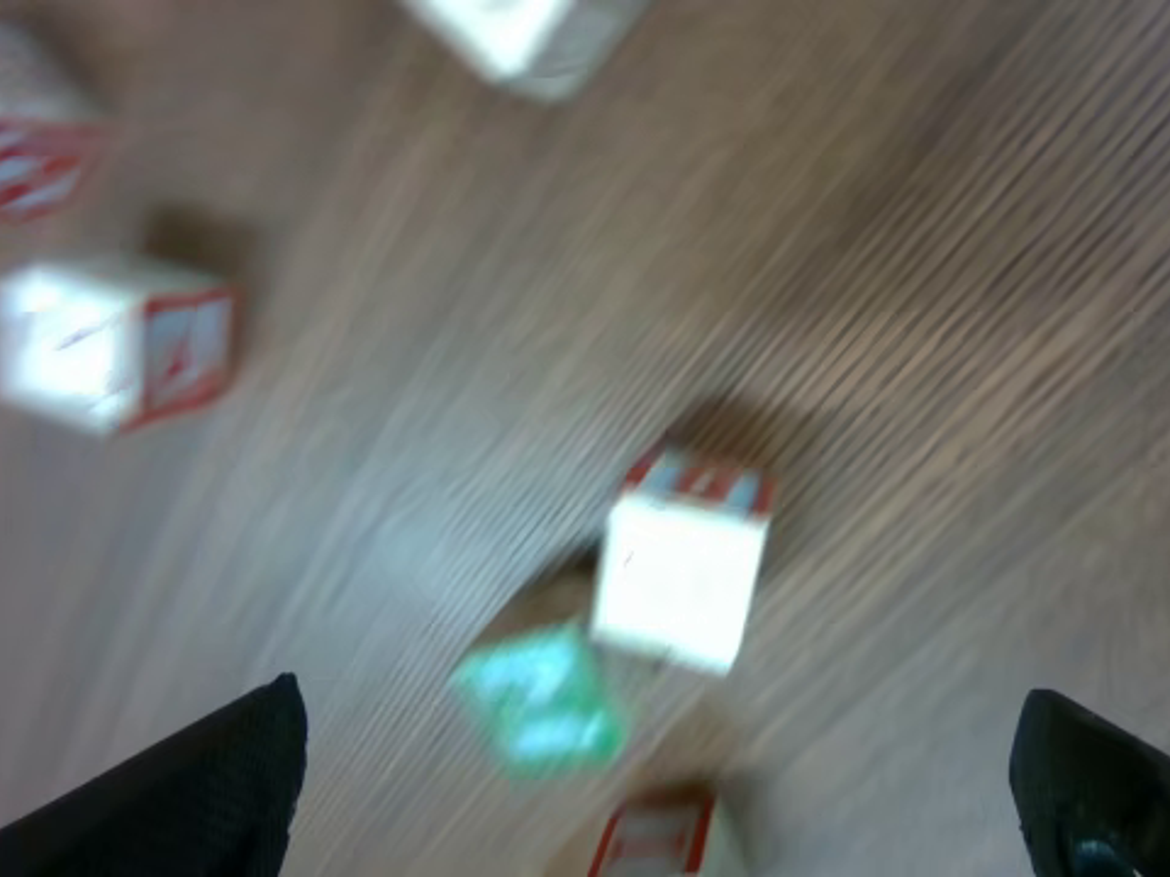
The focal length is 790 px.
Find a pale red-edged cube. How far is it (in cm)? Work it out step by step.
Location: (669, 839)
Opposite edges: (603, 833), (734, 833)
Apparent size = 734 - 603 = 131 px
Real size ~ 3.3 cm
Distance = focal length * real size / apparent size = 790 * 3.3 / 131 = 19.9 cm
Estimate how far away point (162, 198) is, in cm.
19.2
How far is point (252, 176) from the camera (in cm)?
18.4
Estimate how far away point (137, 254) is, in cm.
19.7
